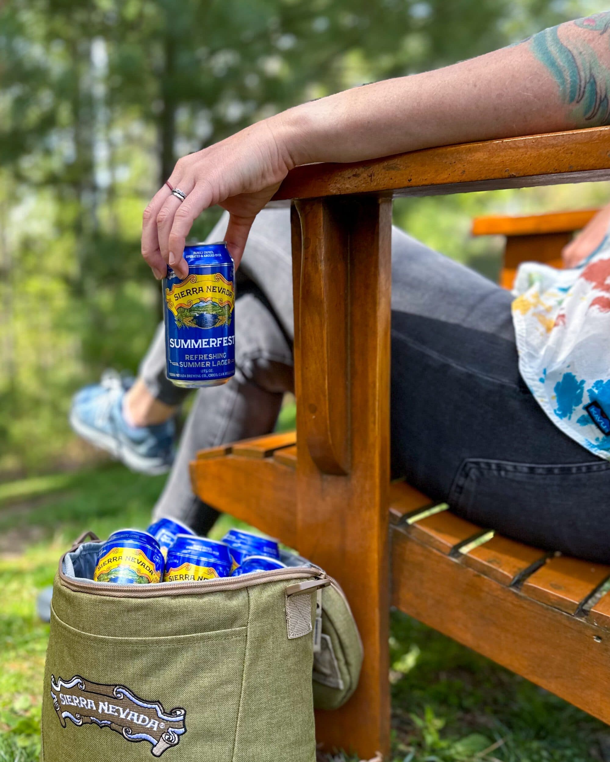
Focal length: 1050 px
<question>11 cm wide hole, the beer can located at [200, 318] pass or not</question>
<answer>Yes</answer>
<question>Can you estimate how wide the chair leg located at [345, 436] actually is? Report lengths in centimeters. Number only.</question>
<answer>8</answer>
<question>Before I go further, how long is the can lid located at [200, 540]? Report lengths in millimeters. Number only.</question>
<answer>49</answer>
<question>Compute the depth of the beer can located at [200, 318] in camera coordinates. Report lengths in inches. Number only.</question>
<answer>37</answer>
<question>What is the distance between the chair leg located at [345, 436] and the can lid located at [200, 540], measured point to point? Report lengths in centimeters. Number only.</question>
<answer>17</answer>
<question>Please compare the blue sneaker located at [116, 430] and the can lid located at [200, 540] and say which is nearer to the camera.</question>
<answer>can lid</answer>
